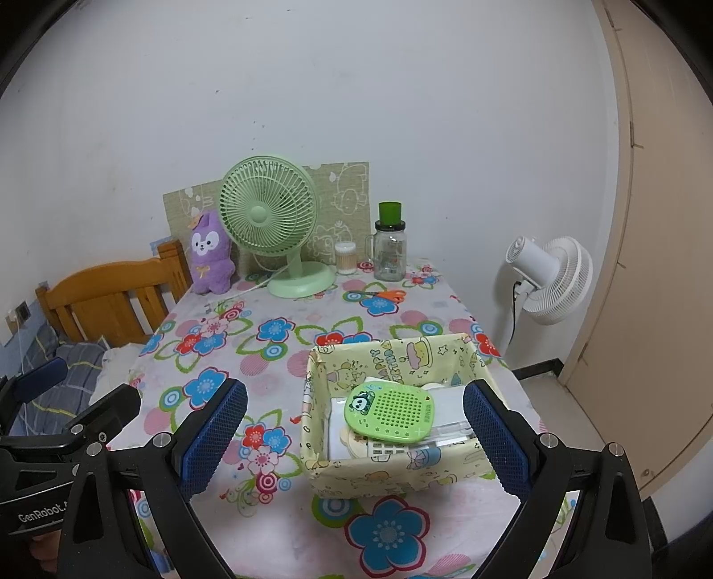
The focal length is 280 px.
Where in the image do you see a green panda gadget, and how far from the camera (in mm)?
(388, 412), 261 mm

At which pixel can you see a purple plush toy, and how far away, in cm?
(210, 253), 63.2 cm

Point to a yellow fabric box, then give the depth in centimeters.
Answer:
(397, 468), 19.3 centimeters

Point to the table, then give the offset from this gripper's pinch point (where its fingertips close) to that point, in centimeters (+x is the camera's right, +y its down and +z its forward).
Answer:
[312,526], offset (-4.5, 19.5, 8.7)

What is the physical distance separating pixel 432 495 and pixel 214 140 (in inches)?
33.85

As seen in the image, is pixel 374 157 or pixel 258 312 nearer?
pixel 258 312

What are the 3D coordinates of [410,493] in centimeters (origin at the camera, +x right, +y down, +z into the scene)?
(6.1, 20.7, 24.6)

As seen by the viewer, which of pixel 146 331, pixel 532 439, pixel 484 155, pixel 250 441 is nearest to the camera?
pixel 532 439

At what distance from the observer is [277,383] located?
0.404 meters

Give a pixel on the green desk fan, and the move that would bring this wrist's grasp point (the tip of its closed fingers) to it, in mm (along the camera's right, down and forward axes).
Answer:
(272, 222), offset (-159, -196, 367)

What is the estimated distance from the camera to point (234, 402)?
0.315 ft

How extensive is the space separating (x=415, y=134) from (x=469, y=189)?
23.0 cm

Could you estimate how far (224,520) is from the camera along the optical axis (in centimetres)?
21.1

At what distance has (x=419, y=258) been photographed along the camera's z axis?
0.789 m

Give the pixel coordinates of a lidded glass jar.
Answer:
(390, 249)

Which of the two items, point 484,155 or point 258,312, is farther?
point 484,155

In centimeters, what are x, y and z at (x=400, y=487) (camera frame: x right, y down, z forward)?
(4.5, 17.9, 22.5)

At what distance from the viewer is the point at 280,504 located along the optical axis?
0.238m

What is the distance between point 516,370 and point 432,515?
1.241 m

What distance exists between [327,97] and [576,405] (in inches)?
66.54

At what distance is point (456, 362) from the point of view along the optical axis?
33.9 centimetres

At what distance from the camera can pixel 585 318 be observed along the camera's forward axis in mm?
978

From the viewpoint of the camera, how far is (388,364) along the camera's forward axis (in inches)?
13.17
